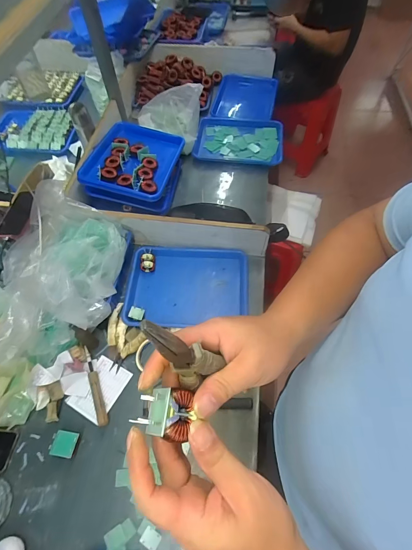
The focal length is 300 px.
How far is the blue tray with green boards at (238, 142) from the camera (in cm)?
114.1
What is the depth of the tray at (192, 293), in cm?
83.2
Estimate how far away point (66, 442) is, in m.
0.619
